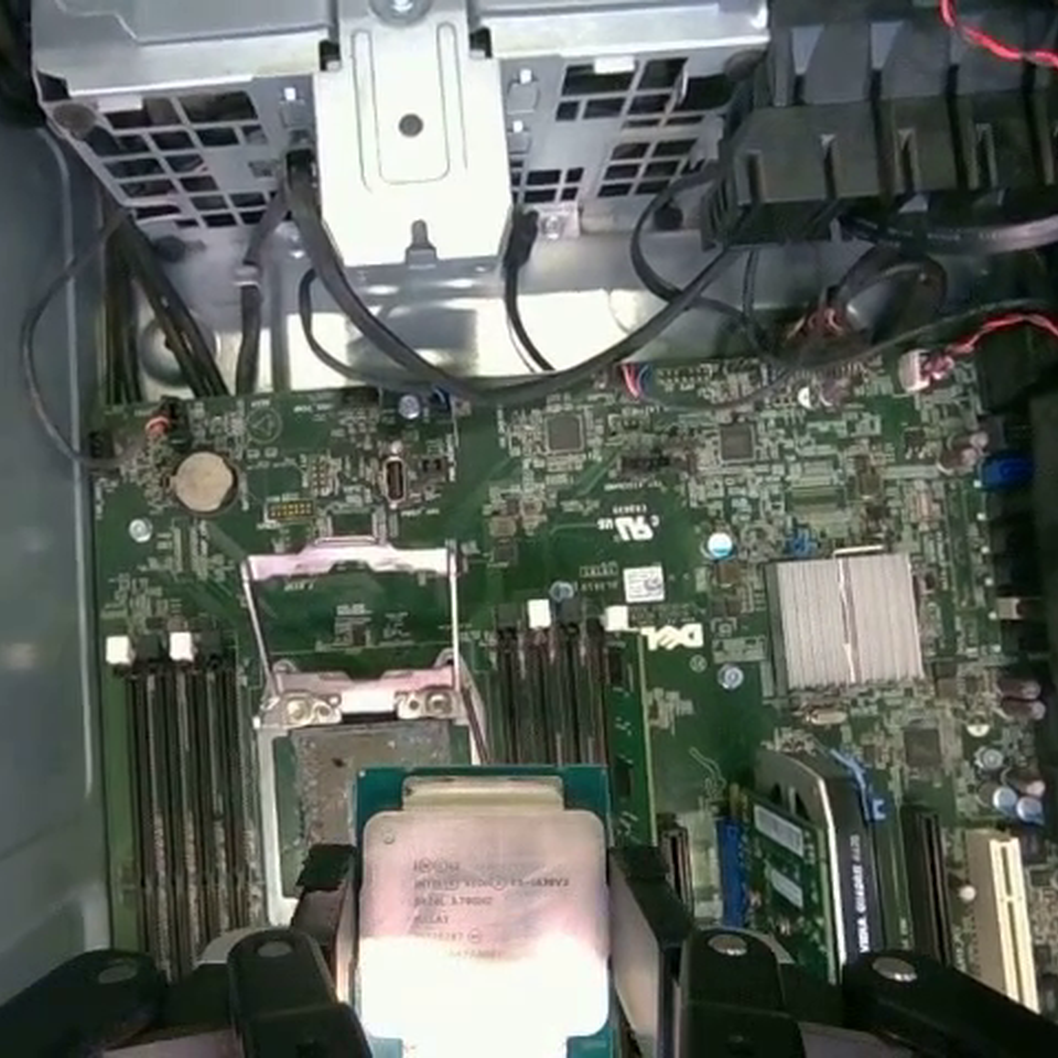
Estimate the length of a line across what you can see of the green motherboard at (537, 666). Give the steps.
Actual size ≈ 29.4 cm
Opposite edges: (104, 667), (999, 665)
Apparent size = √((999 - 104)² + (667 - 665)²) = 895 px
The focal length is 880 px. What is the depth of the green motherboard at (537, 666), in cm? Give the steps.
Distance = focal length · actual size / apparent size = 880 · 29.4 / 895 = 28.9 cm
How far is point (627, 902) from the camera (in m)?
0.136
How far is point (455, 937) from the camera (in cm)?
14.8
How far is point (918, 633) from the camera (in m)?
0.285
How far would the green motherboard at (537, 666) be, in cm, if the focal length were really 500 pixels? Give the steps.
Distance = focal length · actual size / apparent size = 500 · 29.4 / 895 = 16.4 cm
